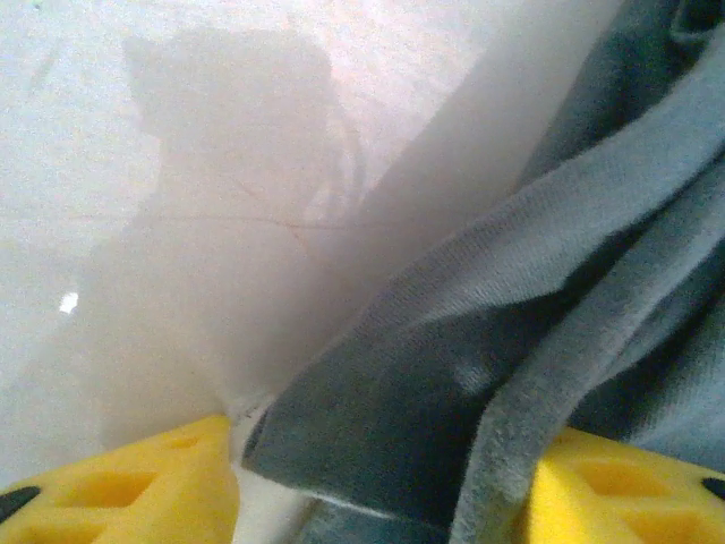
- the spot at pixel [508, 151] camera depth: 3.3 in
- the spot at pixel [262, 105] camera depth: 2.8 in
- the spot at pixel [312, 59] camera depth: 2.8 in
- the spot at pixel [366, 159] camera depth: 3.1 in
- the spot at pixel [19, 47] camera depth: 2.4 in
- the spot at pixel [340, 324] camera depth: 3.4 in
